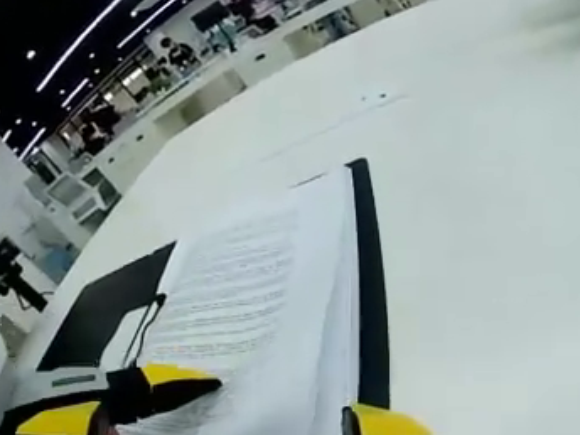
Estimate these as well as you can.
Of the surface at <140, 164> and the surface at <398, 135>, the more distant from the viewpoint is the surface at <140, 164>.
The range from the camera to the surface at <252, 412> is 0.172 meters.
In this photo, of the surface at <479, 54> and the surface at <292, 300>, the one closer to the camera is the surface at <292, 300>.
